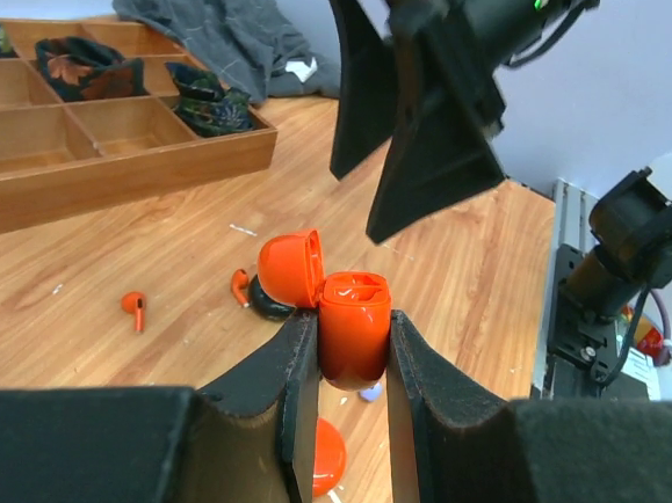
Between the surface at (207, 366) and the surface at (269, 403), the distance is 26.4 cm.
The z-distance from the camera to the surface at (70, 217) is 37.9 cm.
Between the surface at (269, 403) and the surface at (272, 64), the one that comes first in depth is the surface at (269, 403).
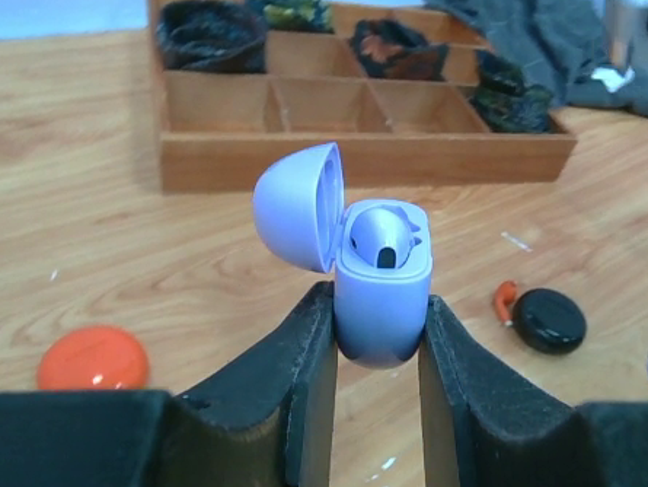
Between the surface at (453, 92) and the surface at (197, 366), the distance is 33.4 cm.
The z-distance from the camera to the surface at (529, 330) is 35.2 cm.
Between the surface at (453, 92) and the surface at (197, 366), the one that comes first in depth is the surface at (197, 366).
